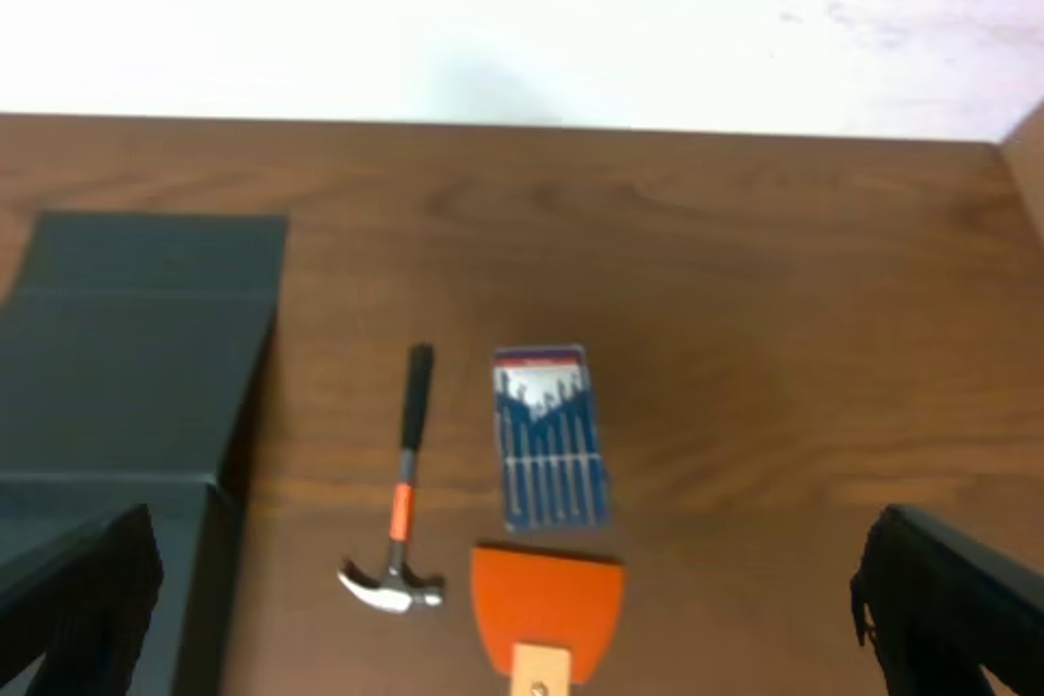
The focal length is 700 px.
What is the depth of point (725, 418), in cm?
52.1
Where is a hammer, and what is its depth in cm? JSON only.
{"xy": [398, 591], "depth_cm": 43.6}
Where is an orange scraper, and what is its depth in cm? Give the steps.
Position in the image: (547, 599)
Edges: (478, 618), (611, 636)
Apparent size = √((611 - 478)² + (636 - 618)²) = 134 px
Actual size ≈ 8.4 cm
Depth = focal length × actual size / apparent size = 700 × 8.4 / 134 = 43.9 cm
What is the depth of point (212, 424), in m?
0.430
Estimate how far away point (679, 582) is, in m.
0.461
